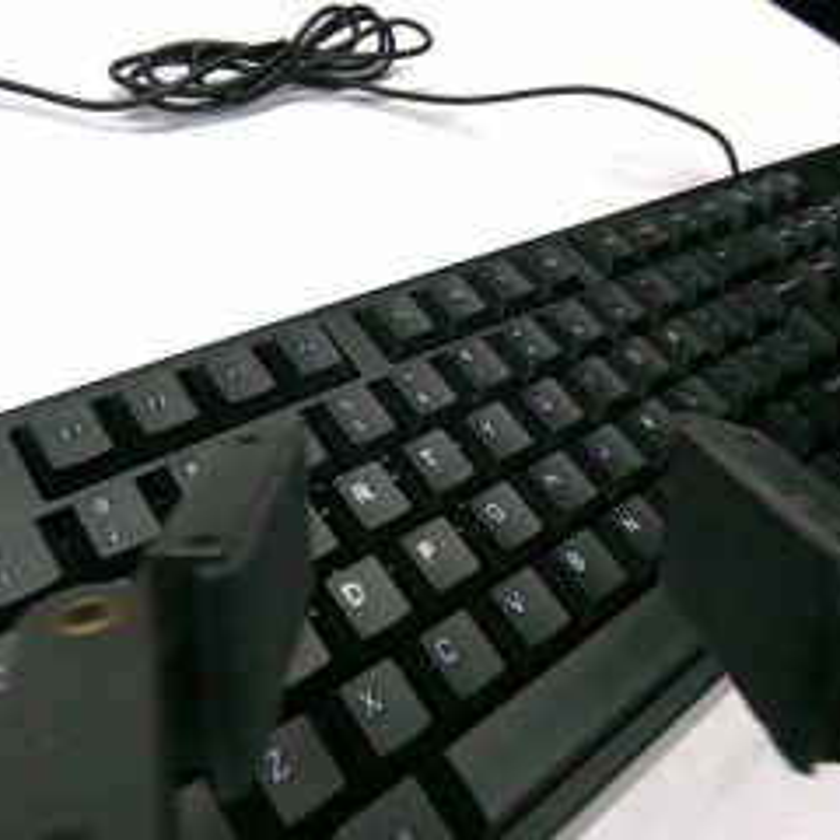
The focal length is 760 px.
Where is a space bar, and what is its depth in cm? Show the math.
Pixel: (498, 768)
Endpoints: (536, 680), (596, 748)
Size in pixels = √((596 - 536)² + (748 - 680)²) = 91 px
Actual size ≈ 1.6 cm
Distance = focal length × actual size / size in pixels = 760 × 1.6 / 91 = 13.4 cm
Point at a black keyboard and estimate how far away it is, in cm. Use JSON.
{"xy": [498, 663], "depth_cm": 14.5}
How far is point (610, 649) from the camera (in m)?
0.155
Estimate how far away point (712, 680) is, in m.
0.161
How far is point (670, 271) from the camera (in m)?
0.242
